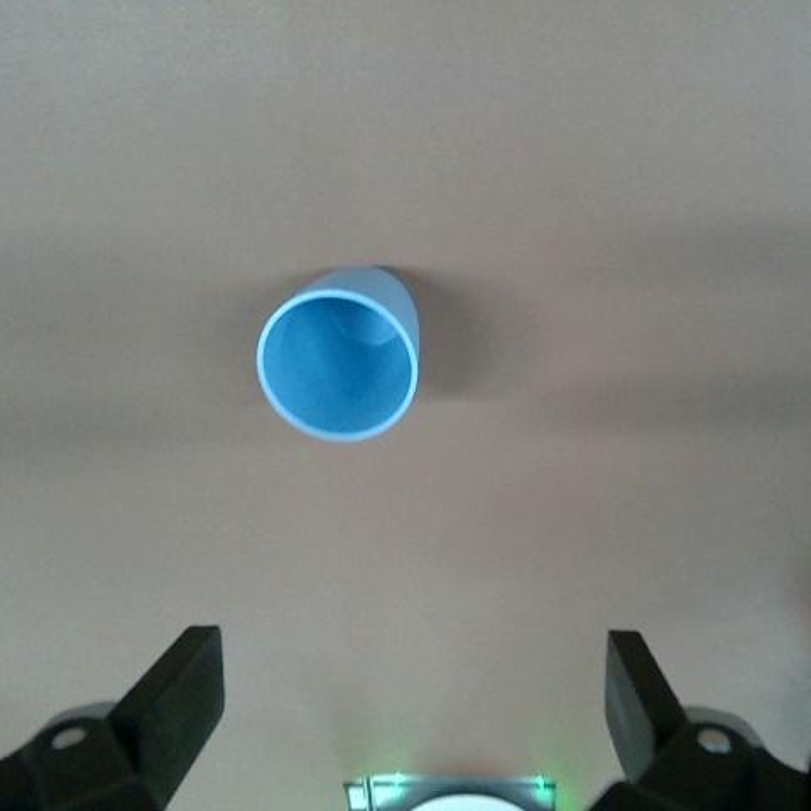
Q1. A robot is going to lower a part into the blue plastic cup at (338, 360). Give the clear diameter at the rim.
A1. 3 inches

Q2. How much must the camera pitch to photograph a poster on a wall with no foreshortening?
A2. 64 degrees

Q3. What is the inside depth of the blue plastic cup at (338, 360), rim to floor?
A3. 4 inches

